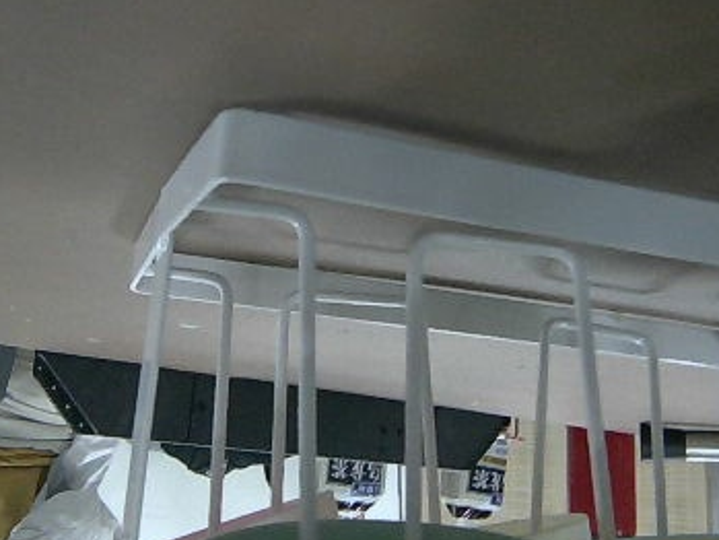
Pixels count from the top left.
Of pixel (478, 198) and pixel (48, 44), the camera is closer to pixel (48, 44).
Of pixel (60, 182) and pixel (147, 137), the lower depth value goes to pixel (147, 137).
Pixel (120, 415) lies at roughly 625 mm from the camera.
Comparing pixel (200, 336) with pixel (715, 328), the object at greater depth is pixel (200, 336).
